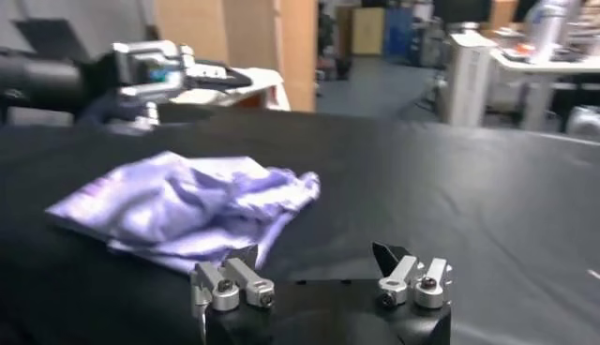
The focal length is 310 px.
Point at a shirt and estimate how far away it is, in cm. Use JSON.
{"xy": [183, 207], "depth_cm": 30.7}
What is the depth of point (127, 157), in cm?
57.9
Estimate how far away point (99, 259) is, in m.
0.33
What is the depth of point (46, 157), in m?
0.60
